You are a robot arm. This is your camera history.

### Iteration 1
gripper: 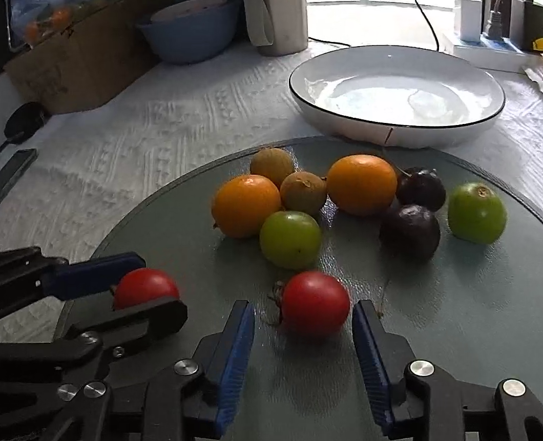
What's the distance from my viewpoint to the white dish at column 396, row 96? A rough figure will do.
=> Approximately 244 millimeters
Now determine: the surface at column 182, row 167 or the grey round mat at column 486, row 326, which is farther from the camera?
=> The surface at column 182, row 167

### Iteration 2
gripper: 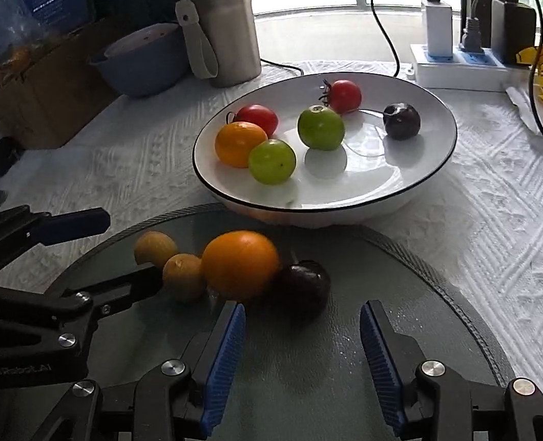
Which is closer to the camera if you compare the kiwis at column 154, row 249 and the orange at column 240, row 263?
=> The orange
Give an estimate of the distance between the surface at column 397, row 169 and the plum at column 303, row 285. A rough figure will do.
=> Approximately 103 millimeters
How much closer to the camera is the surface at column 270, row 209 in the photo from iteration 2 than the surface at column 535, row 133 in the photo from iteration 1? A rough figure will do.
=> 38 millimeters

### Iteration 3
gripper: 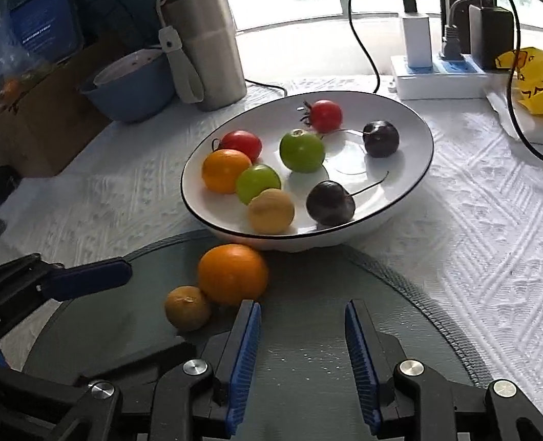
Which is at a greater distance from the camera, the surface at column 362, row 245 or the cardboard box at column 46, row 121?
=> The cardboard box at column 46, row 121
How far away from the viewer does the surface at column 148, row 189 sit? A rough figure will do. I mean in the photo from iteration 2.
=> Approximately 249 millimeters
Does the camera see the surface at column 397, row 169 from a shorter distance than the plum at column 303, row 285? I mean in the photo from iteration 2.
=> No
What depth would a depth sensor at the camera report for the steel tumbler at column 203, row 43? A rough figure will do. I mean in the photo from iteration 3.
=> Approximately 309 millimeters
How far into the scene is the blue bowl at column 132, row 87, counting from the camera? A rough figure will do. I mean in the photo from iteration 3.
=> Approximately 361 millimeters
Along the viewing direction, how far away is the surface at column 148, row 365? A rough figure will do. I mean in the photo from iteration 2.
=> Approximately 140 millimeters
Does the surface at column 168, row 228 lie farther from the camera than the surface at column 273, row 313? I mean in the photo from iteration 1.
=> Yes
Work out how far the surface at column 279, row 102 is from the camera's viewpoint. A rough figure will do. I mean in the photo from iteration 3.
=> Approximately 275 millimeters
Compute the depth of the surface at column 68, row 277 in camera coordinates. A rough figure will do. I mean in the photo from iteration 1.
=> Approximately 133 millimeters
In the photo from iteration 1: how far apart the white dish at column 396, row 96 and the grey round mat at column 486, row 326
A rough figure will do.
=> Approximately 206 millimeters
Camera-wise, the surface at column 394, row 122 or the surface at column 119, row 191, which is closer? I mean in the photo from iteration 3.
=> The surface at column 394, row 122
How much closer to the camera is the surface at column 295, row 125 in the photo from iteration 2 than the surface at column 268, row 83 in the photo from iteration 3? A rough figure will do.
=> 145 millimeters
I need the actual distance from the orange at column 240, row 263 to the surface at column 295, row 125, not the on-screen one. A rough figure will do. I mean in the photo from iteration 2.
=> Approximately 150 millimeters
